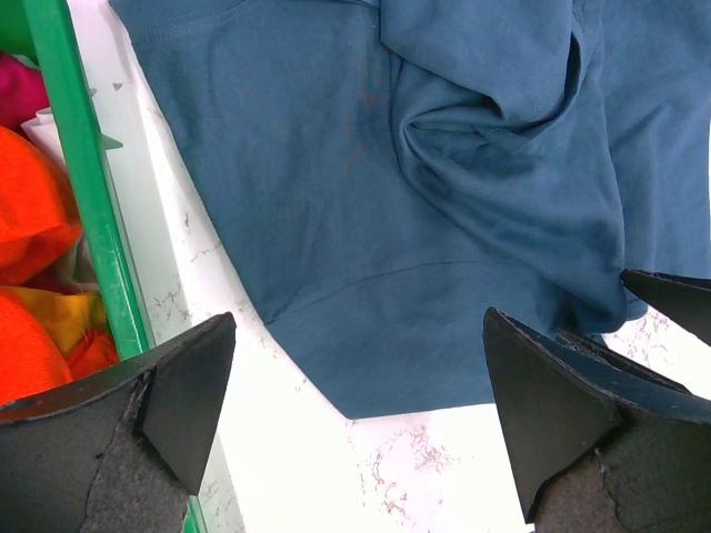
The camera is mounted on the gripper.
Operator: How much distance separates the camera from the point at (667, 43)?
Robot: Somewhere near 263 mm.
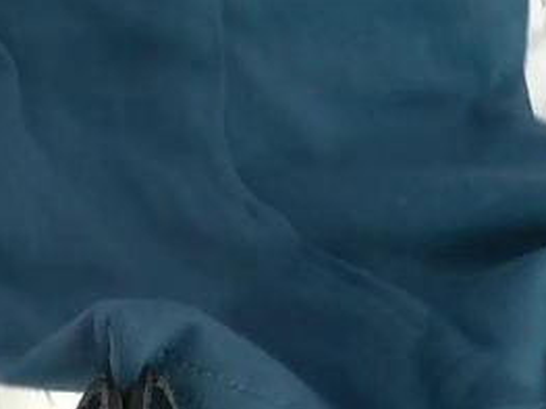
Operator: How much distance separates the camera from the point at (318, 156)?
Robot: Somewhere near 270 mm.
